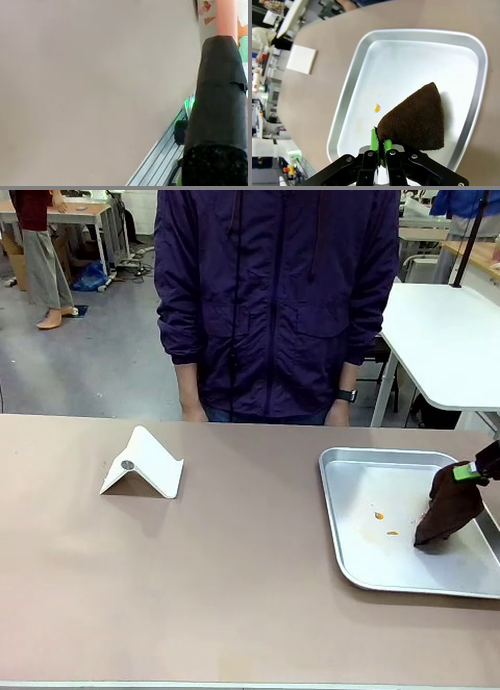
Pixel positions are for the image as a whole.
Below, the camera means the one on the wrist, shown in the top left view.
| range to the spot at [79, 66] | 0.424 metres |
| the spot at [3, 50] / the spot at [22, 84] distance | 0.040 metres |
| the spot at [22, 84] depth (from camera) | 0.339 metres |
